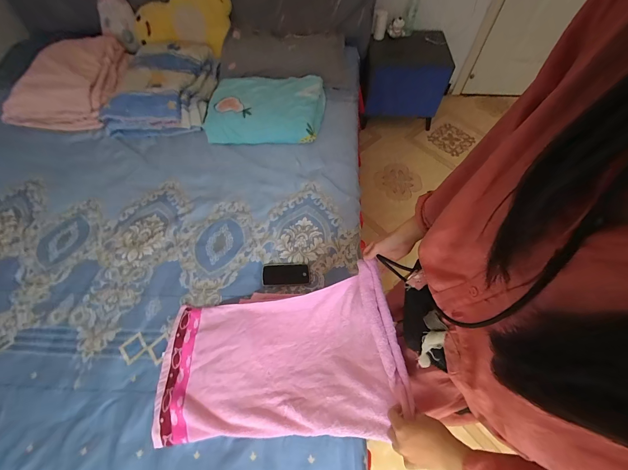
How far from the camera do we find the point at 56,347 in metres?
0.904

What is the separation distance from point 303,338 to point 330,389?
0.170 m

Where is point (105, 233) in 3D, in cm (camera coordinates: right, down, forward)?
(-85.5, -0.6, 115.1)

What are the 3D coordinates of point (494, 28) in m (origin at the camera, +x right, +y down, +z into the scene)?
(1.328, -1.524, 2.066)

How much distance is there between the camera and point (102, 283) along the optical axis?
1.016 m

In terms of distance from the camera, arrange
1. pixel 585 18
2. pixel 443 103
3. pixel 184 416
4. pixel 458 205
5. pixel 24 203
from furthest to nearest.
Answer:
pixel 443 103 → pixel 24 203 → pixel 184 416 → pixel 458 205 → pixel 585 18

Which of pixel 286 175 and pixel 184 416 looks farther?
pixel 286 175

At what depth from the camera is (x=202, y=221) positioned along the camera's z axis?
3.651 ft

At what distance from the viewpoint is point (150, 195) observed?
4.081 ft

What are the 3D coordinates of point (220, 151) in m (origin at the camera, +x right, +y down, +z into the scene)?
(-0.462, -0.411, 1.384)

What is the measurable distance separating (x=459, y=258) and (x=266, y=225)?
831mm

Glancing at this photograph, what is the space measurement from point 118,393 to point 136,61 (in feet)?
6.085

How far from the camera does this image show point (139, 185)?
1.306 meters

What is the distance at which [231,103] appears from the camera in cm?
140.2

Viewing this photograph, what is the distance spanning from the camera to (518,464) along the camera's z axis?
0.345 metres

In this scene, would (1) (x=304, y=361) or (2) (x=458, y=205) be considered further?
(1) (x=304, y=361)

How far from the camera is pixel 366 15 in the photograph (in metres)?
1.925

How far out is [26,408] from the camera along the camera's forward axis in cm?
83.1

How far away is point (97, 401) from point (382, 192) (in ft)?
5.610

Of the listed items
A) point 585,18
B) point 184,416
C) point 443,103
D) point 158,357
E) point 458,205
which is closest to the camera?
point 585,18

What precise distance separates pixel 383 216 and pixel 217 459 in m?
1.448

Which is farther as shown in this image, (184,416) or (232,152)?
(232,152)

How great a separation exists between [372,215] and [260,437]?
133.1 centimetres
